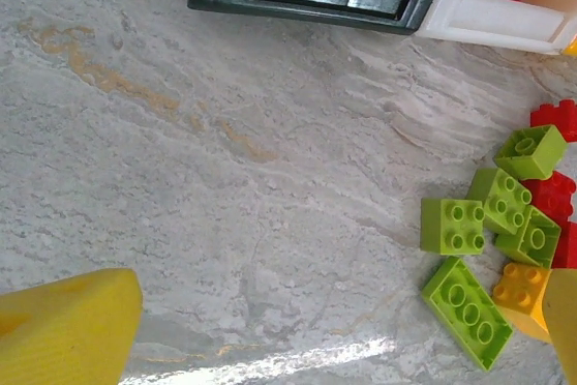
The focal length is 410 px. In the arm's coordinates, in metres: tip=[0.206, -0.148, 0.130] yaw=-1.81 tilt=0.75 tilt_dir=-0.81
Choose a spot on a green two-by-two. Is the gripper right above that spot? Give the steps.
Green two-by-two: at (452, 228)
Going straight down, the gripper lands at: (234, 246)
Gap right in the image ≈ 0.120 m
Gap up in the image ≈ 0.007 m
Image right, in the arm's axes = (cos(yaw), sin(yaw)) = (cos(-1.81), sin(-1.81)) = (-0.237, -0.972)
Image up, in the arm's axes = (-sin(yaw), cos(yaw)) = (0.972, -0.237)
Move = gap right × image right + gap up × image up = 0.120 × (-0.237, -0.972) + 0.007 × (0.972, -0.237) = (-0.022, -0.118) m
Goal = tip + move = (0.206, -0.148) + (-0.022, -0.118) = (0.184, -0.266) m
Length of the move = √((-0.022)² + (-0.118)²) = 0.120 m
Lined up (within 0.02 m)? 0.120 ≥ 0.02, so no
